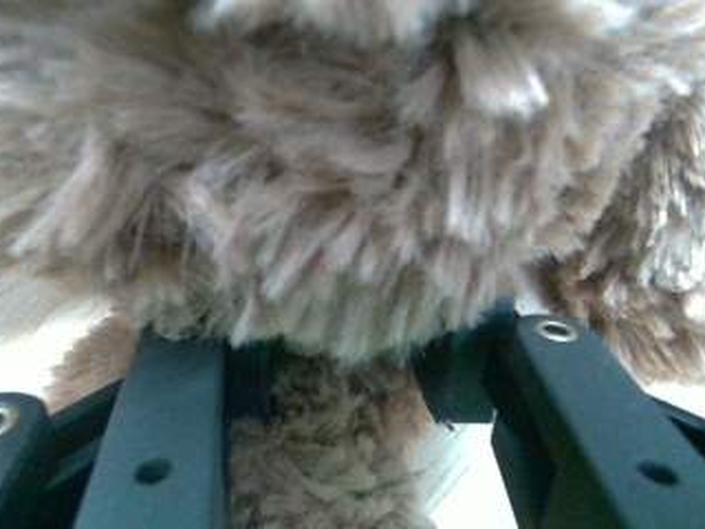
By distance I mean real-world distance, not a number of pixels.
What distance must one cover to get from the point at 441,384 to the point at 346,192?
0.138 feet

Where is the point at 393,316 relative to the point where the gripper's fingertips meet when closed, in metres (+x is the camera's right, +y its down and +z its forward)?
(0.006, 0.006, -0.036)

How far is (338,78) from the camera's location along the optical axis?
2.42 inches

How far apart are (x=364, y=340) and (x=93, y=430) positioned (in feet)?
0.14

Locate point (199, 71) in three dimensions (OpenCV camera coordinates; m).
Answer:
(-0.020, -0.025, 0.061)

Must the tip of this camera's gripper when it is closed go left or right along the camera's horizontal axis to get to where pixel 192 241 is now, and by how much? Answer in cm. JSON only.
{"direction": "left", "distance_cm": 2.3}

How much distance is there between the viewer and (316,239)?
6.7 cm

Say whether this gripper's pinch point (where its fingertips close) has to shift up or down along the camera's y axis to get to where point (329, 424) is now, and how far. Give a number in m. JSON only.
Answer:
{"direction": "down", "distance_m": 0.028}

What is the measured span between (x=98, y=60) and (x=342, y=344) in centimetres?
5.4

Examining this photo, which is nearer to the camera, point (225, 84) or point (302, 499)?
point (225, 84)

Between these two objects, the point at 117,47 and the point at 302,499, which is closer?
the point at 117,47

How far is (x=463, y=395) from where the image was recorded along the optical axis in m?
0.09

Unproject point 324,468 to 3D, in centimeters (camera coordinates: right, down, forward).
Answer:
(-0.5, 3.7, 8.7)

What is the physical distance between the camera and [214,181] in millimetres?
64

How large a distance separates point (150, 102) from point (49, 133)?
0.01 m

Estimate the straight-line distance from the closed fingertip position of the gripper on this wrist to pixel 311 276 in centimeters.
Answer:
4.4

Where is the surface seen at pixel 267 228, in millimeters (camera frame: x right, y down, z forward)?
(-12, -5, 66)

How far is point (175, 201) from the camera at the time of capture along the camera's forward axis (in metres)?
0.07

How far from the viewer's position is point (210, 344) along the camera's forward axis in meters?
0.07

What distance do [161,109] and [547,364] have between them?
6.4 centimetres

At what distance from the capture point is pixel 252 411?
0.08 m

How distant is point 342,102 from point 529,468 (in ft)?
0.19

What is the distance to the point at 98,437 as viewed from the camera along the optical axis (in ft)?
0.21

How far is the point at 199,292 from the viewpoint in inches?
2.77
